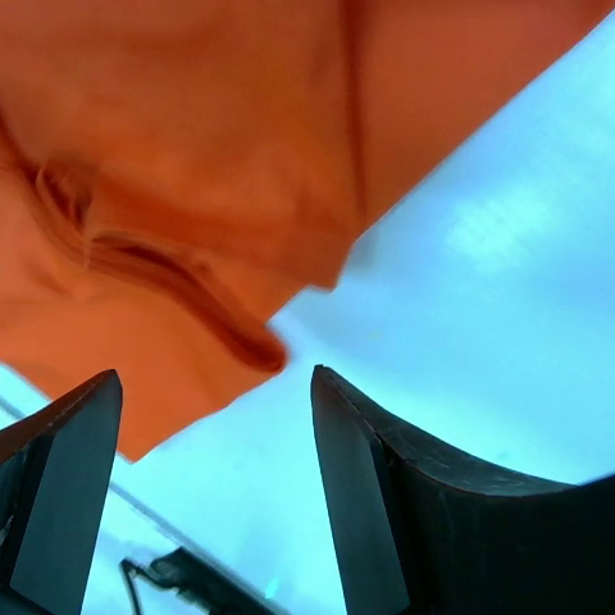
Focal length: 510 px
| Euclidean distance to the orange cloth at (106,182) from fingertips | 97 millimetres |
